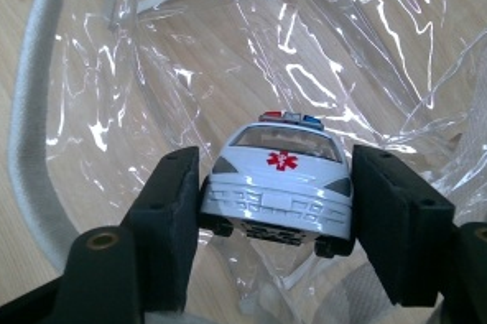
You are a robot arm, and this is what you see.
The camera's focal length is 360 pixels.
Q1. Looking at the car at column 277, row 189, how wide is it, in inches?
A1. 1.5 in

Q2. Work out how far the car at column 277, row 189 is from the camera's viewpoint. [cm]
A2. 9.3 cm

